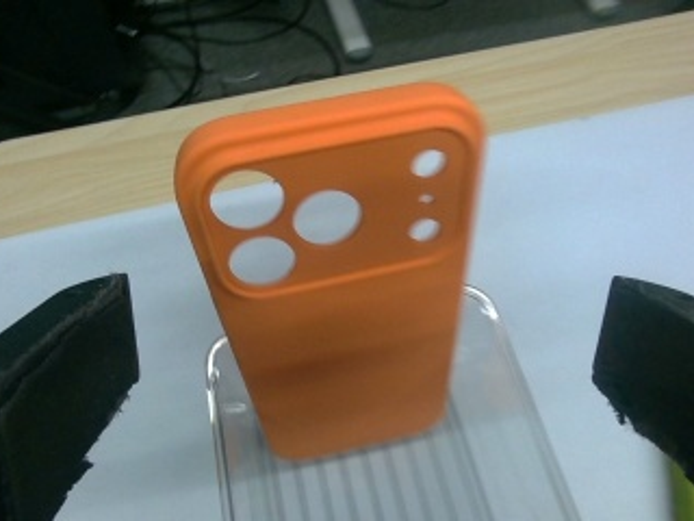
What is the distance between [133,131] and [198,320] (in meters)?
0.17

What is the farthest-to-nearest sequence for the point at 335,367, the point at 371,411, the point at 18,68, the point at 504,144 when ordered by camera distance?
the point at 18,68, the point at 504,144, the point at 371,411, the point at 335,367

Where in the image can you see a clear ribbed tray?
(515, 456)

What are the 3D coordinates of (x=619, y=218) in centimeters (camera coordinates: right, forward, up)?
(15.2, 27.0, 2.4)

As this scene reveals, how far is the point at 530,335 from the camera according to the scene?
0.781 ft

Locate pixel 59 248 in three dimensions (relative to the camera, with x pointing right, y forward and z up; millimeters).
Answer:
(-164, 259, 7)

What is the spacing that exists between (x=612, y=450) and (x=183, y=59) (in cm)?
137.1

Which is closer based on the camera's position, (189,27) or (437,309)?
(437,309)

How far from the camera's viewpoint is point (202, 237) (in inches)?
4.40

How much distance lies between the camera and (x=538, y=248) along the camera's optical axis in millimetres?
261

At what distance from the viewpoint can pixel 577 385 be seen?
0.745 feet

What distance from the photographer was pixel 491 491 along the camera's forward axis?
0.21 metres

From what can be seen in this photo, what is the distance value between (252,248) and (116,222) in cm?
8.4

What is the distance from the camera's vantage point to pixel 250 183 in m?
0.30

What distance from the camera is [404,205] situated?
121mm

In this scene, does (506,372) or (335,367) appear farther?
(506,372)

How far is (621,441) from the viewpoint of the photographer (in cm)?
21.5

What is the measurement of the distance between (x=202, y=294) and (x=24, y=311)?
0.10 meters

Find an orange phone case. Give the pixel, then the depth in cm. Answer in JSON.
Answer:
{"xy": [341, 315], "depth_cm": 14.4}
